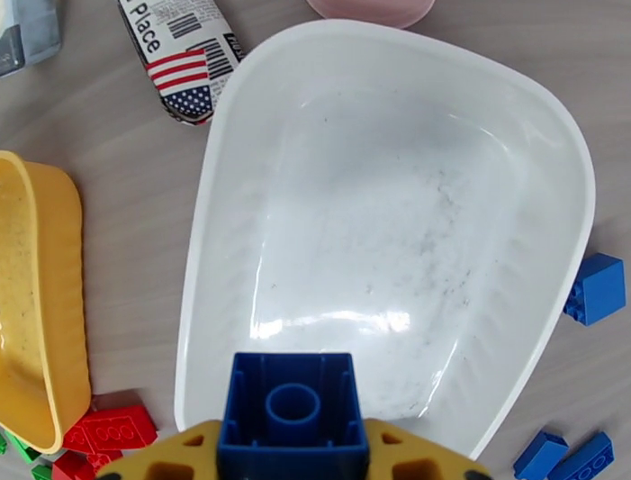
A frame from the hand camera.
measured depth of the white tray at pixel 408,200 ... 21.5 cm
closest to lens, the spot at pixel 216,212 or the spot at pixel 217,3 ... The spot at pixel 216,212
distance from camera to the spot at pixel 522,4 ... 19.0 cm
the spot at pixel 401,337 camera depth ... 22.6 cm
farther from lens, the spot at pixel 82,255 or the spot at pixel 482,363 ... The spot at pixel 82,255
d(the white tray at pixel 408,200, the spot at pixel 216,212) ... 11.0 cm
lens-to-spot at pixel 591,174 distance ... 13.4 cm
Euclidean distance the spot at pixel 82,255 to the spot at pixel 482,363 ... 29.1 cm
